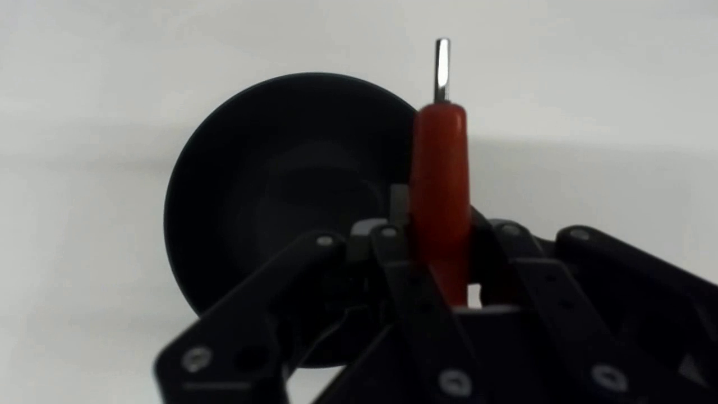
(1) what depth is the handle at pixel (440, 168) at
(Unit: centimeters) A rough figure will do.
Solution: 14cm
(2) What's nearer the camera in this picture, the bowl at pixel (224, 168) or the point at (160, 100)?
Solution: the bowl at pixel (224, 168)
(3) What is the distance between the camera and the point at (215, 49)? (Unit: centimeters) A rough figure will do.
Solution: 38cm
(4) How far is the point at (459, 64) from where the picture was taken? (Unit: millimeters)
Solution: 374mm
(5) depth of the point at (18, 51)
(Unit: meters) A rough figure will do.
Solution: 0.38m
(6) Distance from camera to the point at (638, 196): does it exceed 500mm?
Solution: no
